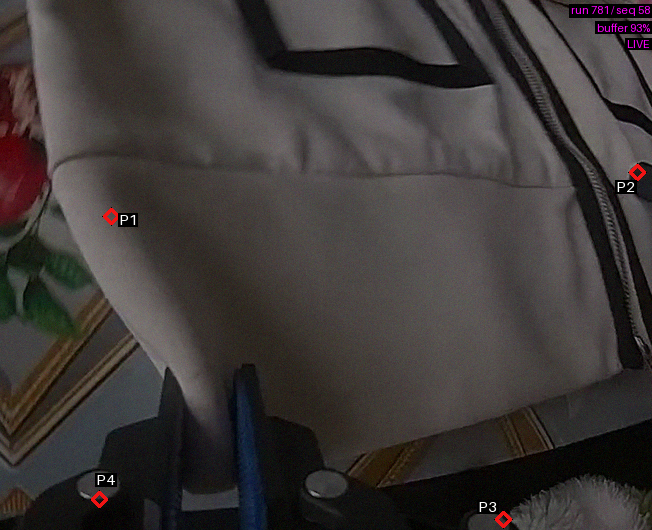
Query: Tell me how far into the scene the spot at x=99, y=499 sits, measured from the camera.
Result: 2.6 inches or so.
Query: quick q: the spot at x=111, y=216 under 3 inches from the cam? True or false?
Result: false
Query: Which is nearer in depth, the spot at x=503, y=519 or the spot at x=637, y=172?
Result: The spot at x=503, y=519 is the nearer one.
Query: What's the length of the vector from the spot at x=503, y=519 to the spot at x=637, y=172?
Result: They're about 9.7 inches apart.
